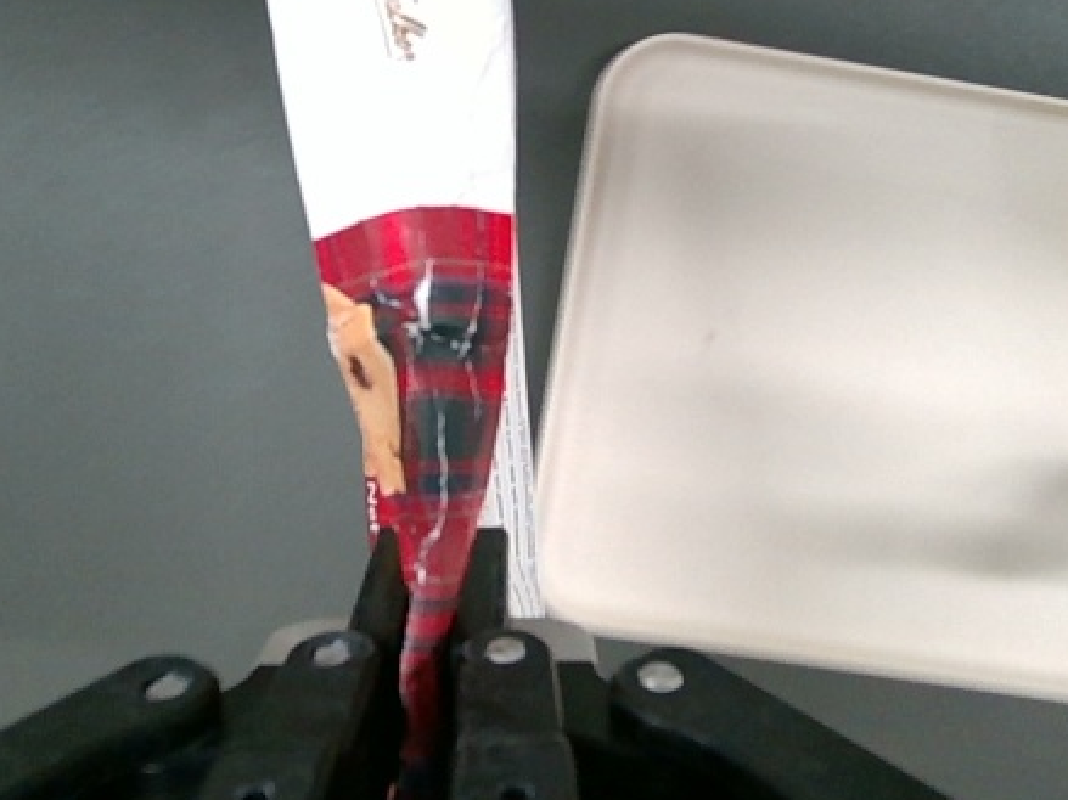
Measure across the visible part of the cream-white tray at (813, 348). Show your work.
Real size ≈ 27.2 cm
Edge pixels: (893, 676), (978, 89)
Size in pixels = sqrt((978 - 893)^2 + (676 - 89)^2) = 593 px
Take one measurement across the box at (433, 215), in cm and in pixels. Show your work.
Real size ≈ 2.8 cm
Edge pixels: (310, 225), (513, 209)
Size in pixels = sqrt((513 - 310)^2 + (225 - 209)^2) = 204 px
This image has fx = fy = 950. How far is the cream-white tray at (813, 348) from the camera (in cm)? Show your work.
Depth = focal length * real size / size in pixels = 950 * 27.2 / 593 = 43.6 cm
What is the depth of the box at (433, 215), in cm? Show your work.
Depth = focal length * real size / size in pixels = 950 * 2.8 / 204 = 13.0 cm
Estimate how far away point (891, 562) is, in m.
0.429
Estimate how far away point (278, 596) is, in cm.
42.6
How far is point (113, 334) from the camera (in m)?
0.421
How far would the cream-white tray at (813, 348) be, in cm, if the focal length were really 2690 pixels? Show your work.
Depth = focal length * real size / size in pixels = 2690 * 27.2 / 593 = 123.4 cm
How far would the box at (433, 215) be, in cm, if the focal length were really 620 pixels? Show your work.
Depth = focal length * real size / size in pixels = 620 * 2.8 / 204 = 8.5 cm
